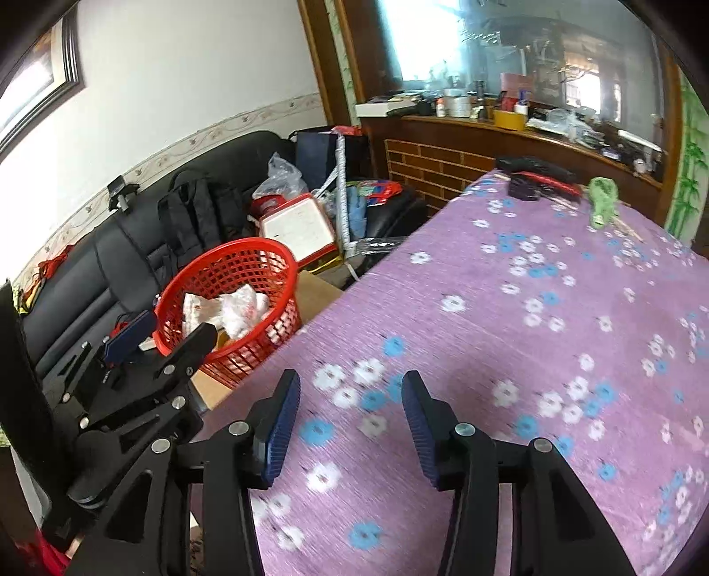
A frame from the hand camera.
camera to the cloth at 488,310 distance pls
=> It's roughly 255 mm from the lens.
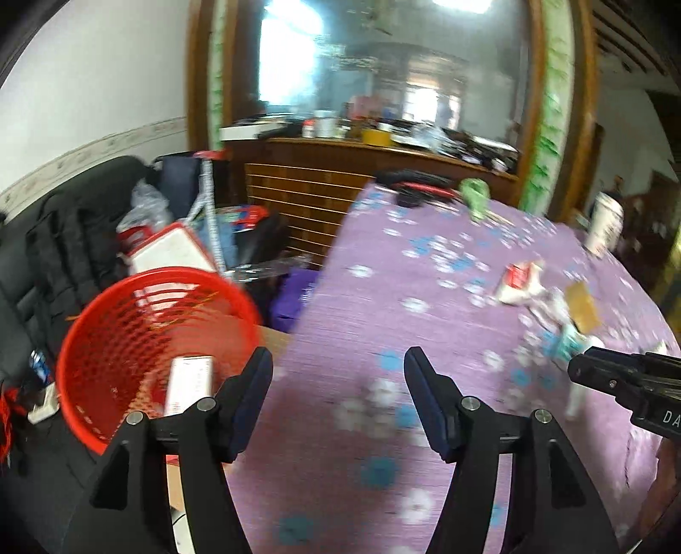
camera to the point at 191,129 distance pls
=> It's roughly 973 mm from the lens.
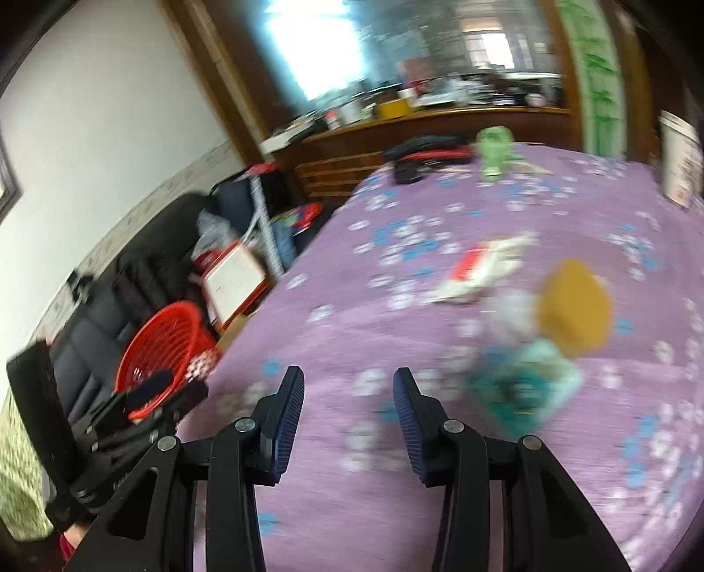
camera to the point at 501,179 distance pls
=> It's roughly 385 mm from the lens.
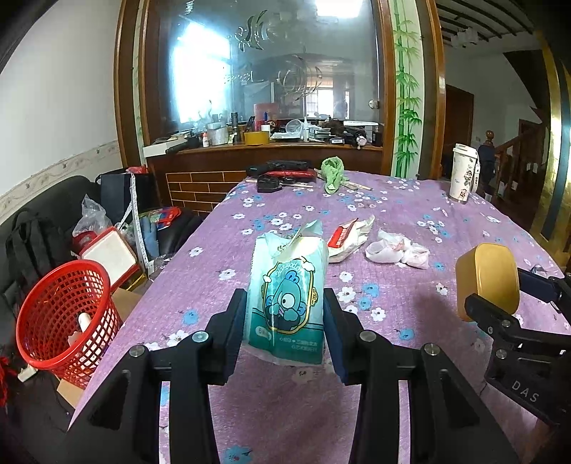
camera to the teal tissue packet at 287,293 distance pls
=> It's roughly 107 mm from the lens.
